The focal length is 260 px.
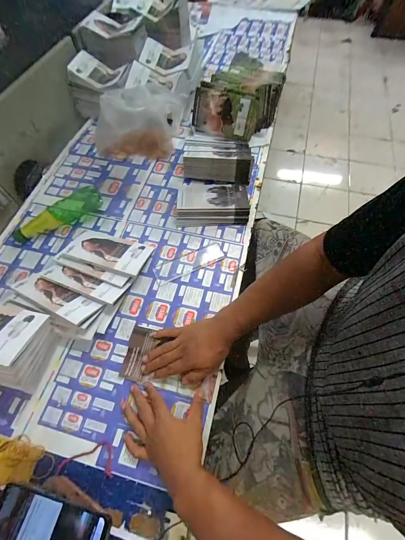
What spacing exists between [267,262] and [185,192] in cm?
28.3

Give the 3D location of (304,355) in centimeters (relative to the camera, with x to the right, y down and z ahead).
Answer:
(17.5, 14.8, 44.0)

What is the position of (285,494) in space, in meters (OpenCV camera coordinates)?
(0.126, 0.341, 0.387)

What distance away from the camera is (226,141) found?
0.746m

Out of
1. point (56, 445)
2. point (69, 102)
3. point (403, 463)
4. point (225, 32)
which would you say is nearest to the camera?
point (403, 463)

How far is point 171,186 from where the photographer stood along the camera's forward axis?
27.99 inches

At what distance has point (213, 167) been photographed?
684 millimetres

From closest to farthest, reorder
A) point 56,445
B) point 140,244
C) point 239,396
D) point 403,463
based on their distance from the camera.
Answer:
point 403,463
point 56,445
point 239,396
point 140,244

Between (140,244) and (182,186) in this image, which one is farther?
(182,186)

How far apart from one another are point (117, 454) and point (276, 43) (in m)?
1.507

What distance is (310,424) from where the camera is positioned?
0.398 metres

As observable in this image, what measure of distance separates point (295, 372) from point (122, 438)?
0.309m

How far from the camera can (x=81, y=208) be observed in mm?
674

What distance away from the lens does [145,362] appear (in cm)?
47.8

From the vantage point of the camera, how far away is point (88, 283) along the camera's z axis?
1.776ft

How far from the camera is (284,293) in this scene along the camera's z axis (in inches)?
16.98

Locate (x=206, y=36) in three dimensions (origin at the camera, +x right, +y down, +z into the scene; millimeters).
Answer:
(18, -1041, 1163)

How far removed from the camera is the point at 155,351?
481 mm

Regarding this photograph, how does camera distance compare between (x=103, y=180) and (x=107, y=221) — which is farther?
(x=103, y=180)

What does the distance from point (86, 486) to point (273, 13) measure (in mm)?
1826

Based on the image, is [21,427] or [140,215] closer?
[21,427]

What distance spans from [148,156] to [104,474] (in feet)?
2.567

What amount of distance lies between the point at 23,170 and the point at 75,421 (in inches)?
26.50
